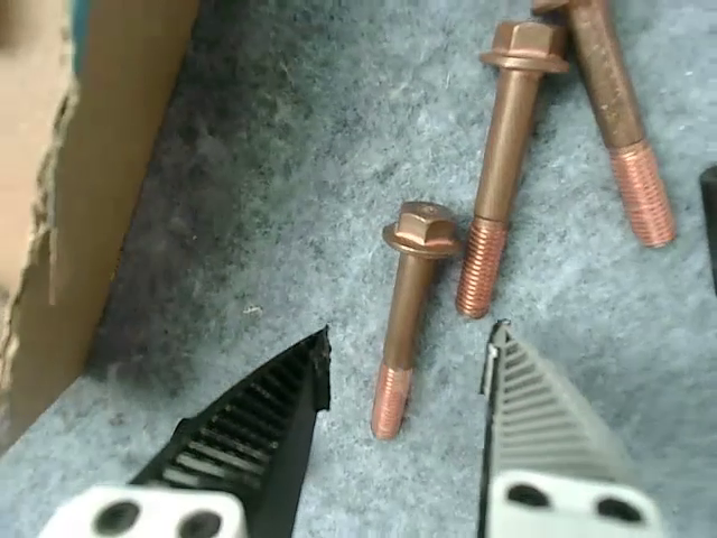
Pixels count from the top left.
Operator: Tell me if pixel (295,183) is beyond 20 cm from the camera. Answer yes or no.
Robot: No.
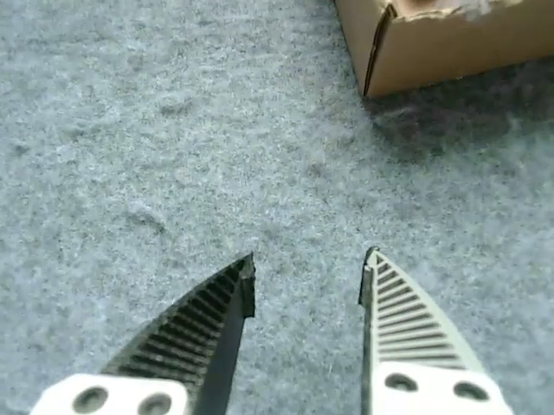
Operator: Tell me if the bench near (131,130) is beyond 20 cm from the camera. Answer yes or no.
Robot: No.
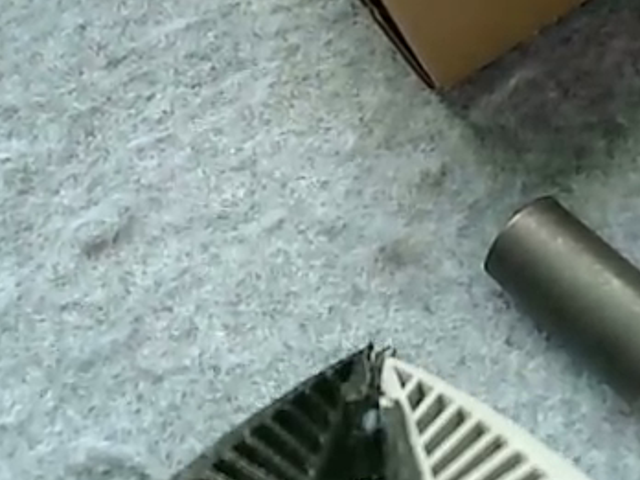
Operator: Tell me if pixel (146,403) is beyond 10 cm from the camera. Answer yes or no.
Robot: Yes.
